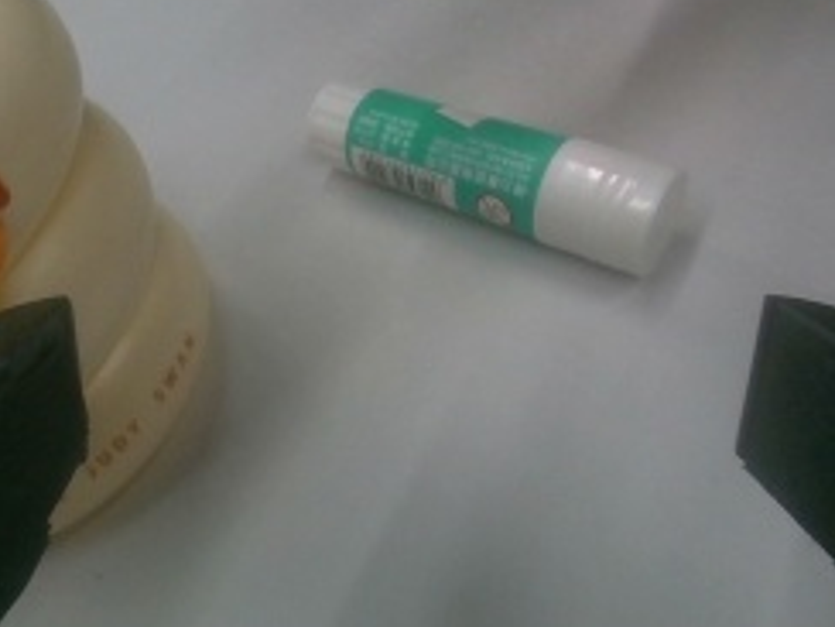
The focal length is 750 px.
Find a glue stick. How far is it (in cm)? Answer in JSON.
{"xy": [501, 176], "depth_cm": 17.4}
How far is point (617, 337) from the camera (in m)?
0.167
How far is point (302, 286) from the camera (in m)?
0.198
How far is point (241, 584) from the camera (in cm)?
15.3
